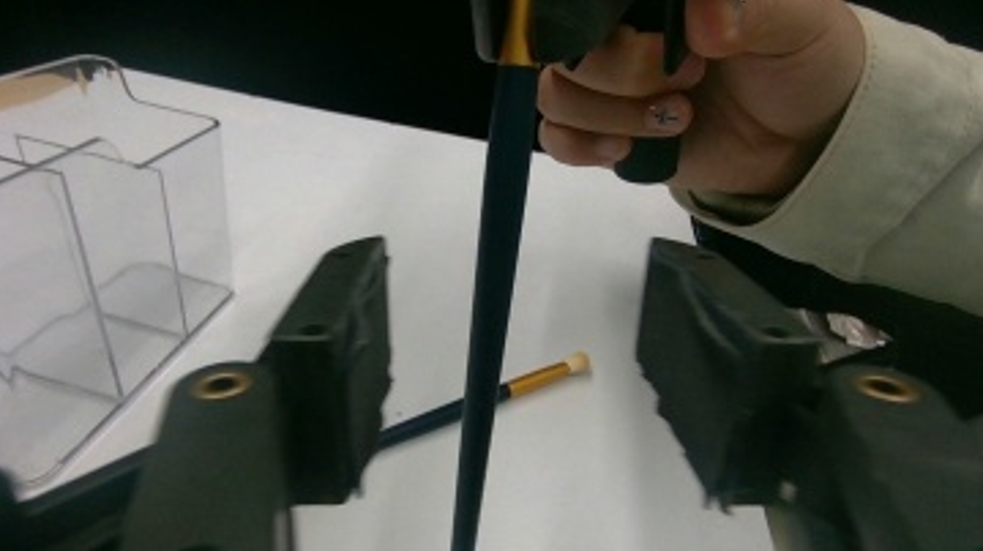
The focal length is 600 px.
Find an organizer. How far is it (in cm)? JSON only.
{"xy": [64, 235], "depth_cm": 17.8}
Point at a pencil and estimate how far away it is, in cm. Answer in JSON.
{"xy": [542, 377], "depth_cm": 26.8}
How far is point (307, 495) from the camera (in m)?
0.087
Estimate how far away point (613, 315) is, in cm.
32.8
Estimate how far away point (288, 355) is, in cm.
8.0
